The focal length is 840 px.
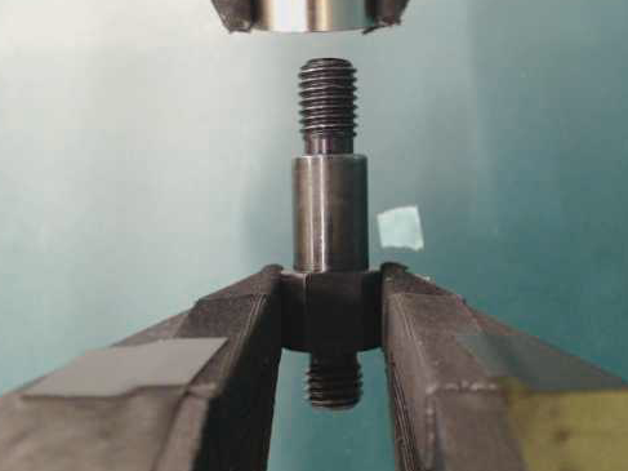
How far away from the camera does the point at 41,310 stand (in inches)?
9.01

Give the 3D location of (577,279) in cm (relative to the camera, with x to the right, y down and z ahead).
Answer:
(6.9, 1.1, 21.6)

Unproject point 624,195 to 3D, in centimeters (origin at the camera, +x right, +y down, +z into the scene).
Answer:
(8.4, -1.1, 22.4)

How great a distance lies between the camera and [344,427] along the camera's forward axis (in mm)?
207

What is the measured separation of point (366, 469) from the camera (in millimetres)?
202

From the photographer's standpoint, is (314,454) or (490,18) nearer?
(314,454)

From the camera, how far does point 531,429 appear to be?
0.227 ft

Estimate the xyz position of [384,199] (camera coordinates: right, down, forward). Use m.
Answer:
(0.020, -0.010, 0.232)

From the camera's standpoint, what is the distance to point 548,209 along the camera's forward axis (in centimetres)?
22.5

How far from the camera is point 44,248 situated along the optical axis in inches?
9.32

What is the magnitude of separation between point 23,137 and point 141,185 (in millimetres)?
41

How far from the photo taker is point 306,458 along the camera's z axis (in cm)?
20.5

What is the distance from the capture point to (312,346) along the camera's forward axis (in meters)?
0.155

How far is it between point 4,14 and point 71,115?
0.152 feet

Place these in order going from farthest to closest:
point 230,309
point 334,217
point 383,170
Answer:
1. point 383,170
2. point 334,217
3. point 230,309

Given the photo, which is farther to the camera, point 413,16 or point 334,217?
point 413,16

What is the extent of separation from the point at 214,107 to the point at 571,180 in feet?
0.343

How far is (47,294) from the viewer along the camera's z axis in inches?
9.08

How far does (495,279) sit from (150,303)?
92 millimetres

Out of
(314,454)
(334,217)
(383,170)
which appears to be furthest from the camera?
(383,170)

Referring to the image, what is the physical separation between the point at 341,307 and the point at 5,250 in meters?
0.123

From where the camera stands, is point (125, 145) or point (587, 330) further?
point (125, 145)

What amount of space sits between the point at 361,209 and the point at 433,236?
2.80 inches
